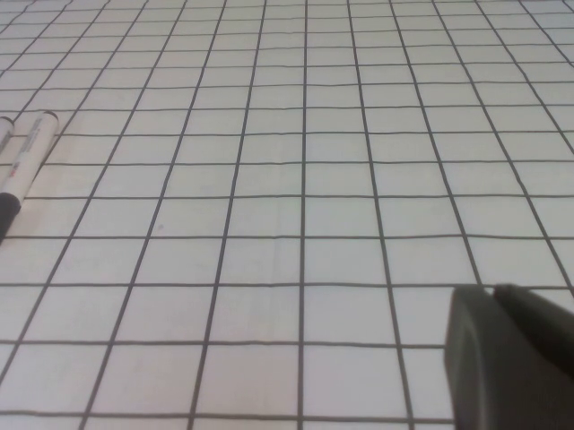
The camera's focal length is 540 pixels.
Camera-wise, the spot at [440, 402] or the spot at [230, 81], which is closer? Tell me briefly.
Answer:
That would be the spot at [440, 402].
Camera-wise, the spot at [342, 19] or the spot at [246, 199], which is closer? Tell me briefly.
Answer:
That would be the spot at [246, 199].
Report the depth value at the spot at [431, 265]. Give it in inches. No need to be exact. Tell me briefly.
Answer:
It's roughly 12 inches from the lens.
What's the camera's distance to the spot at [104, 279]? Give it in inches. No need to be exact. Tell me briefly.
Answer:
12 inches or so.
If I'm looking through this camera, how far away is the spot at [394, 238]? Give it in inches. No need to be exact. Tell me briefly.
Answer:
Somewhere near 13 inches.
